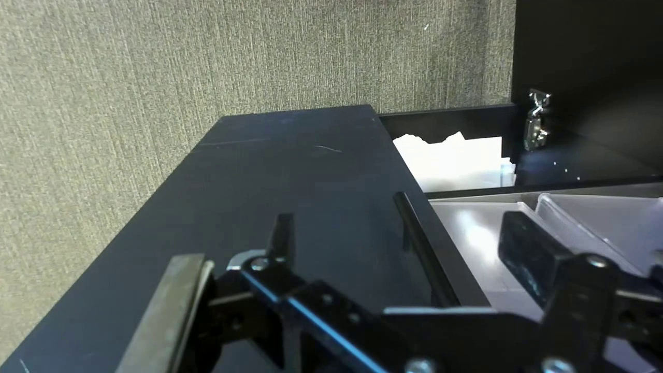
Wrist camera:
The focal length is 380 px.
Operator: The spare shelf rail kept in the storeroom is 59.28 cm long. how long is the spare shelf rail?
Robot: 59.28 cm
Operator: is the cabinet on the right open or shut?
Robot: open
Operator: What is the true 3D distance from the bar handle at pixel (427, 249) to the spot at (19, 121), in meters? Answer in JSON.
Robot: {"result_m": 1.032}
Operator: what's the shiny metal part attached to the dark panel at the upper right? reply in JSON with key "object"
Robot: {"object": "hinge"}
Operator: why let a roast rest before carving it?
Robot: Resting lets the juices settle back into the meat so fewer run out when it's cut.
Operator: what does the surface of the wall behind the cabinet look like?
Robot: It has a fine, woven-looking texture in mottled grey-beige with streaky lines.
